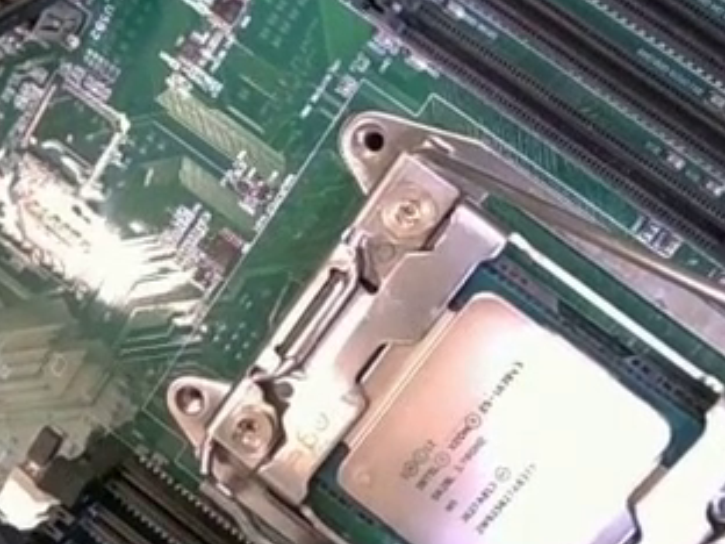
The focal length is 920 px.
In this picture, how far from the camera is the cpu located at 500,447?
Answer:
5.9 inches
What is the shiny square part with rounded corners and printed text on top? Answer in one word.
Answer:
Processor
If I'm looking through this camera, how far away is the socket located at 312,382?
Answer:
6.1 inches
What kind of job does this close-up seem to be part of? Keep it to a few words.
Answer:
Computer assembly or repair
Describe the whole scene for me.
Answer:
This is a close-up of a green circuit board with a silver chip held in a metal frame. Long dark slots run along the upper right and the lower left. A bright patch of glare shines off the board on the left side.
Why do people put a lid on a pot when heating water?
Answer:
The lid traps heat, so the water boils sooner.
